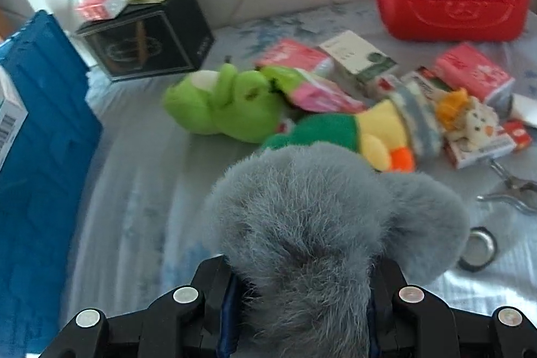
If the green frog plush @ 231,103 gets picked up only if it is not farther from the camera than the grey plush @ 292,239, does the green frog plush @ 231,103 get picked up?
no
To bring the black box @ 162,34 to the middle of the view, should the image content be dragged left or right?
right
